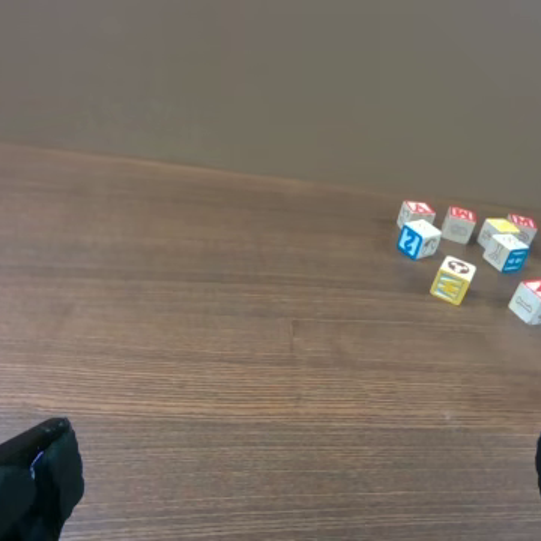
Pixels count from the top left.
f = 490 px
[request] If the hand keeps moving straight where it points, how far until the fingertips are level with the cube @ column 456, row 272? I need it in millimetres. Tell me briefly.
[reply] About 329 millimetres, forward only.
[request] Is the cube @ column 456, row 272 right of the gripper or left of it? Tell me briefly.
[reply] Going by the photo, right.
